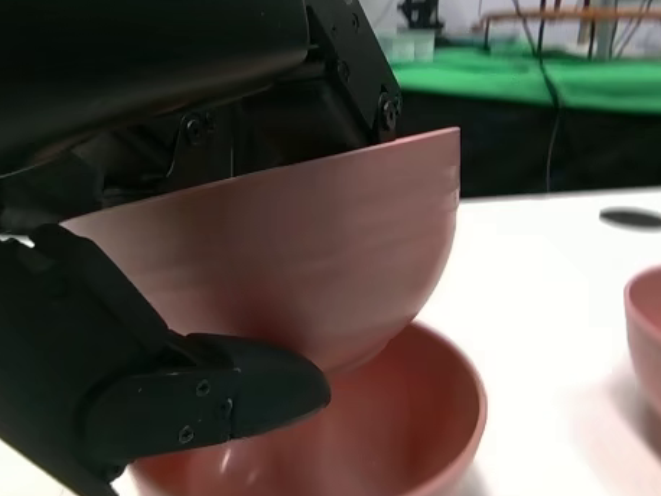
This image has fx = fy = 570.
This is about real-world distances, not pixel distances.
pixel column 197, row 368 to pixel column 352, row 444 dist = 5.8 inches
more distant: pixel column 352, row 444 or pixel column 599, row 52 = pixel column 599, row 52
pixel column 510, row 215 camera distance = 20.9 inches
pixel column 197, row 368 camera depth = 4.1 inches
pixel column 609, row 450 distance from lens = 9.4 inches
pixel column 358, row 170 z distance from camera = 4.6 inches
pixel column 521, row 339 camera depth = 12.7 inches
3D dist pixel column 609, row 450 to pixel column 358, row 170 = 7.5 inches
